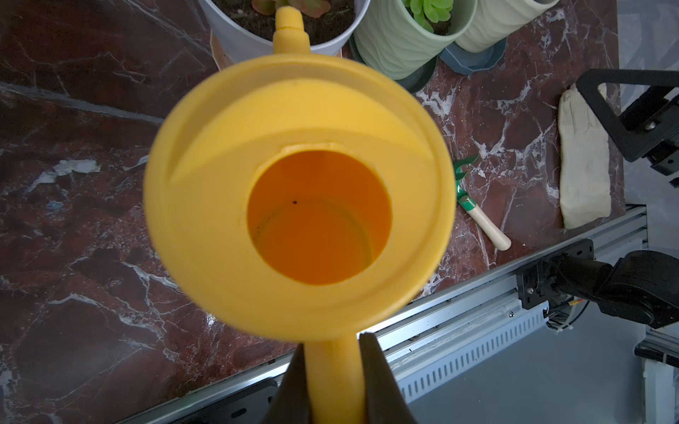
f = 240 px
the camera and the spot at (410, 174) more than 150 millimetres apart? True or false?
false
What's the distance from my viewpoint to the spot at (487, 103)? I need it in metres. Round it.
I'd say 0.37 metres.
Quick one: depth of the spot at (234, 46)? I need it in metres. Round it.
Roughly 0.17 metres.
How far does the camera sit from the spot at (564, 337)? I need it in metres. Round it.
Roughly 0.46 metres.
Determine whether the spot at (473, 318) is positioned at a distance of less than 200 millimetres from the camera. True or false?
false
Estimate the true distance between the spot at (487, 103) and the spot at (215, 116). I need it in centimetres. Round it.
Roughly 43 centimetres.
